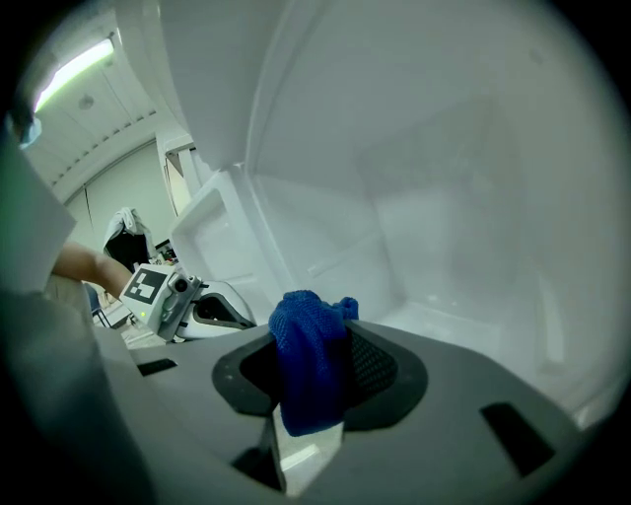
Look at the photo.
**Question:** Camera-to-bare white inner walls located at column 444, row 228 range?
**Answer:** 153 mm

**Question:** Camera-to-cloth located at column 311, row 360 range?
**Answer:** 79 mm

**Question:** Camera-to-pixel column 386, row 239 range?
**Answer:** 236 mm

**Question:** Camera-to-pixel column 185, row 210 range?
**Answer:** 216 mm

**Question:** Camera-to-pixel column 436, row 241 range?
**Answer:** 169 mm

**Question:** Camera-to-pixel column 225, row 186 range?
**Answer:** 172 mm

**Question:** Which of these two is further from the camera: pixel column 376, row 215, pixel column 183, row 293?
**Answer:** Pixel column 376, row 215

